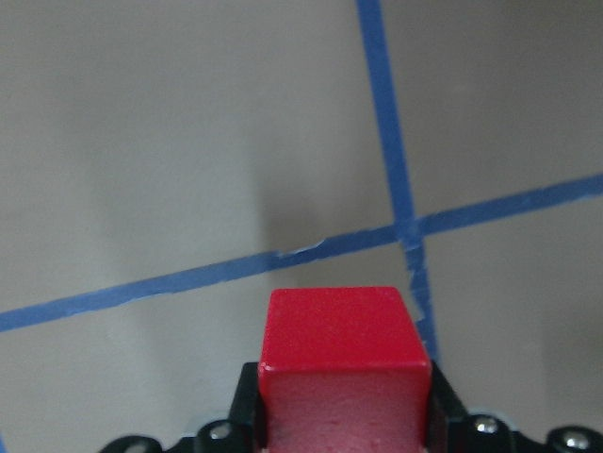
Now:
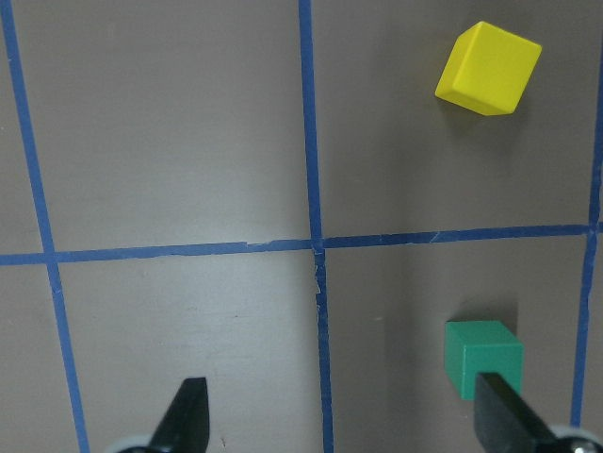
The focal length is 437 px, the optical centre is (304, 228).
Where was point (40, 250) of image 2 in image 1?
out of view
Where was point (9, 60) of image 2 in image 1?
out of view
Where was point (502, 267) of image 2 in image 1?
out of view
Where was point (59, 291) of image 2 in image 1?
out of view
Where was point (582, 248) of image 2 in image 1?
out of view
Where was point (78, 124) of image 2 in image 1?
out of view
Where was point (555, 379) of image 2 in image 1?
out of view
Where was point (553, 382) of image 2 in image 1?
out of view
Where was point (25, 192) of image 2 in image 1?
out of view
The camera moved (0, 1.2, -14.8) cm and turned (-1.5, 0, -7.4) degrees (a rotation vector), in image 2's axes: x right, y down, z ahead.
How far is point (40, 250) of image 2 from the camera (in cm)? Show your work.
In image 1: out of view, so can't triangulate
Depth ≈ 38.5 cm
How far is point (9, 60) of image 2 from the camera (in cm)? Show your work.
In image 1: out of view, so can't triangulate
Depth ≈ 35.3 cm
